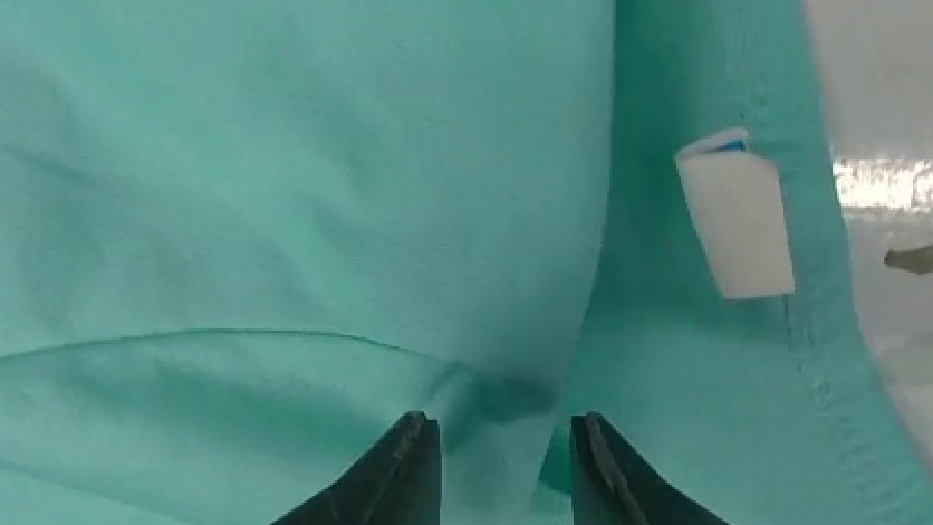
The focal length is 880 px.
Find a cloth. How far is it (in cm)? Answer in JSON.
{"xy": [237, 119], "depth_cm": 16.4}
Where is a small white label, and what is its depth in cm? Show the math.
Pixel: (728, 186)
Endpoints: (694, 227), (781, 205)
Apparent size = √((781 - 694)² + (227 - 205)²) = 90 px
Real size ≈ 1.5 cm
Distance = focal length × real size / apparent size = 880 × 1.5 / 90 = 14.7 cm
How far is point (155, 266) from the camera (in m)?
0.18
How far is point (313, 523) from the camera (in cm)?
9.4
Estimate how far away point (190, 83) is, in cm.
16.3
